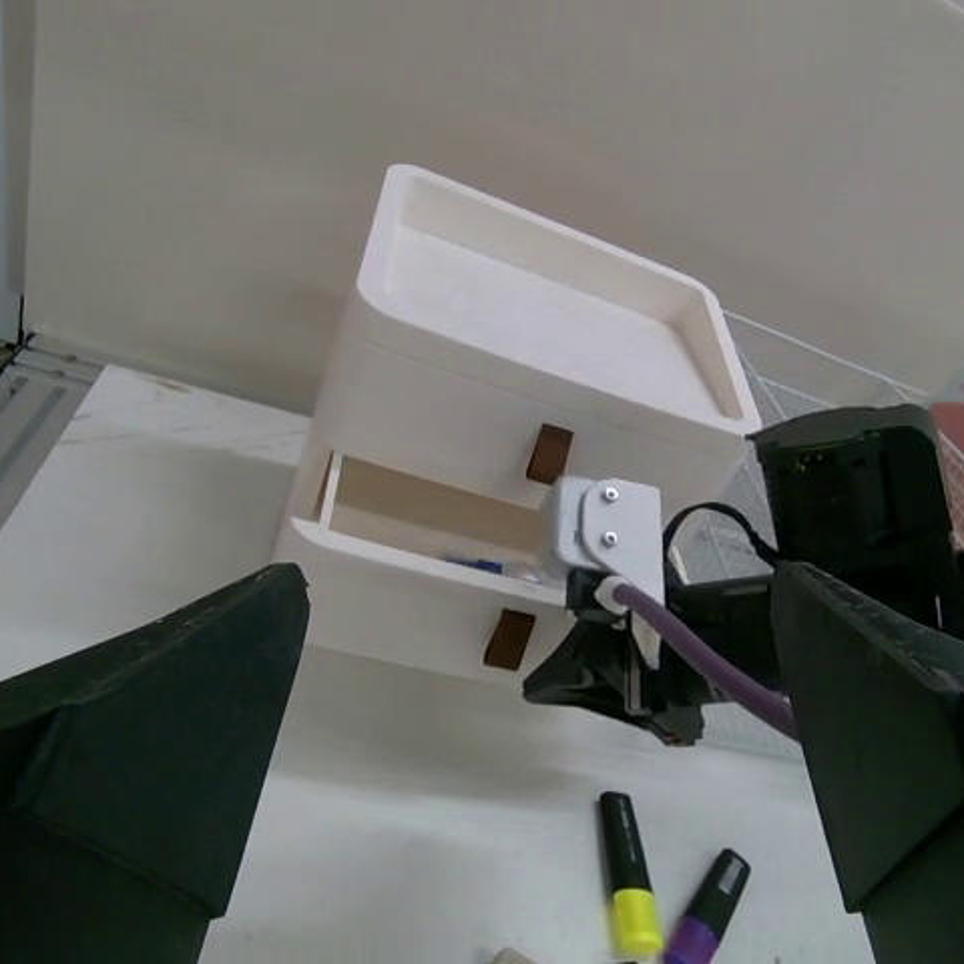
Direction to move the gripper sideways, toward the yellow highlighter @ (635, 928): right.
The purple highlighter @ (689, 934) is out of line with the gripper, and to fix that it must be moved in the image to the left.
